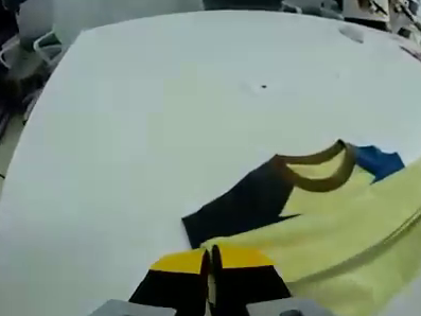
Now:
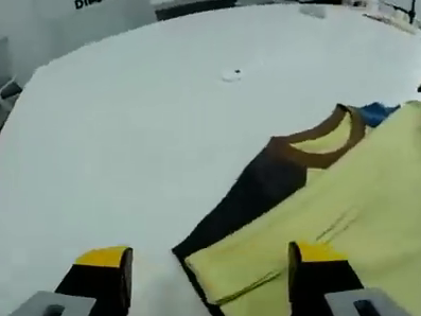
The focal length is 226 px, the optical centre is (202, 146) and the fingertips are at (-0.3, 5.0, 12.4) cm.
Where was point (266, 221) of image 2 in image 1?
[254, 236]
